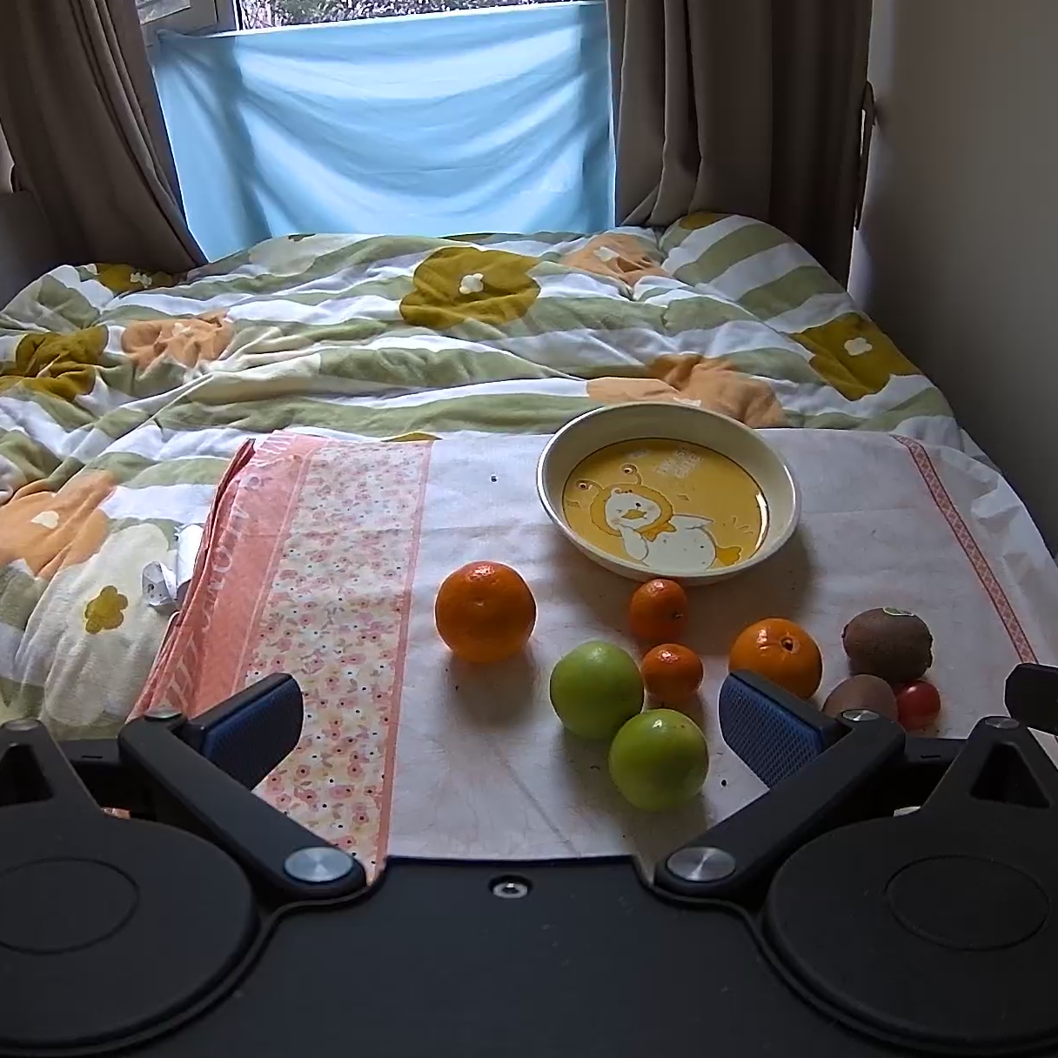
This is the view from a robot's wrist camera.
<question>If I drag the green fruit at <595, 682> straight toward the kiwi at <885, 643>, which way does it move in the image, right or left? Format: JSON</question>
<answer>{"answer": "right"}</answer>
<question>Swiping on a touchscreen showing this image from the kiwi straight over to the orange fruit at <484, 608>, would the swipe go right or left? Format: JSON</question>
<answer>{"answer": "left"}</answer>
